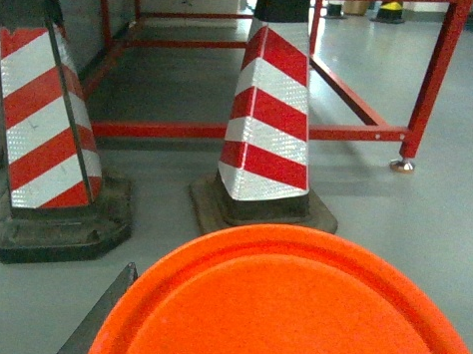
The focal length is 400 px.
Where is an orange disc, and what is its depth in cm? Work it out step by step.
Position in the image: (262, 321)
Edge pixels: (105, 323), (449, 323)
Size in pixels = 449 − 105 = 344 px
Real size ≈ 6.5 cm
Distance from the camera = focal length × real size / size in pixels = 400 × 6.5 / 344 = 7.6 cm
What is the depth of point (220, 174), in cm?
112.4
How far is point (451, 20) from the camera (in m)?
1.091
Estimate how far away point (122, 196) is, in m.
1.072
